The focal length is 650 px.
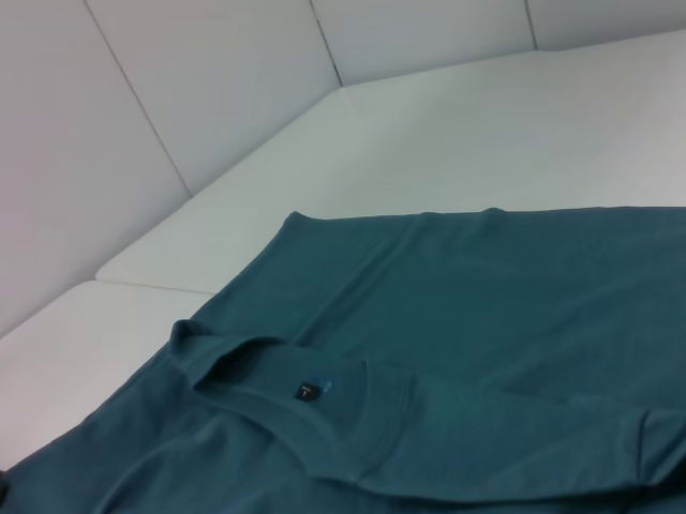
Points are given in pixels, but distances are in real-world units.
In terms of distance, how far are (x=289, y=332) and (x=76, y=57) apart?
53.3 cm

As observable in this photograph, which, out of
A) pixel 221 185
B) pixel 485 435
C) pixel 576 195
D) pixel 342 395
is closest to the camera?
pixel 485 435

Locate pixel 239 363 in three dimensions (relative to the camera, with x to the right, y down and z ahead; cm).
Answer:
(-8.6, 8.2, 51.0)

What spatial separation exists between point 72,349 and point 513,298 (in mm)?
472

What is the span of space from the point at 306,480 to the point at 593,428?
171 millimetres

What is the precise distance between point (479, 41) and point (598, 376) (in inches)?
29.17

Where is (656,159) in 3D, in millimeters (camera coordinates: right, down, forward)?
(271, -89, 579)

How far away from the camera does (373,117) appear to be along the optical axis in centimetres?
99.9

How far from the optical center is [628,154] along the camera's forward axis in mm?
605

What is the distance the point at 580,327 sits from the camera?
42.9cm

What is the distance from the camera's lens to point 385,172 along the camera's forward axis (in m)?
0.788

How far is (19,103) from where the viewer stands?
80.4 centimetres

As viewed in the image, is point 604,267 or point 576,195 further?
point 576,195

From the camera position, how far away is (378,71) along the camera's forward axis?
3.762 ft

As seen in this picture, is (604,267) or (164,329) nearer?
(604,267)

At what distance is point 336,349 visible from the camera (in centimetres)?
51.1

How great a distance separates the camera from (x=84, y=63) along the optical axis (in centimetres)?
85.8
